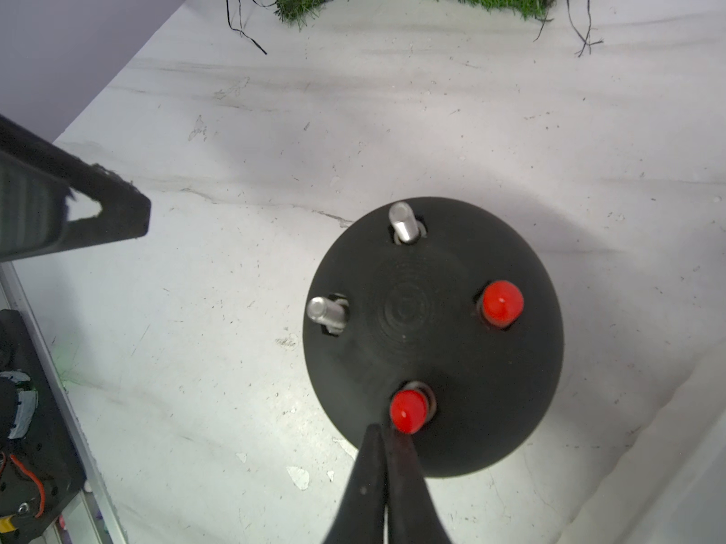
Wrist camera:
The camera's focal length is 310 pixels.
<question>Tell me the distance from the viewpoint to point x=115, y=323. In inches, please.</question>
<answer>approx. 11.6in</answer>
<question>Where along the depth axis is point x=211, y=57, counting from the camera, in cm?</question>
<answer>approx. 35.4cm</answer>
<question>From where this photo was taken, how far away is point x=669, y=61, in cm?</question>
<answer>approx. 20.5cm</answer>
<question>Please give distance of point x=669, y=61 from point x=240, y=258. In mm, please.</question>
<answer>approx. 360mm</answer>
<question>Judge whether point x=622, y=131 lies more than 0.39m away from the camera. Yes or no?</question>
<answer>no</answer>
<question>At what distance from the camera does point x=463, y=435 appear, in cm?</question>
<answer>approx. 9.9cm</answer>
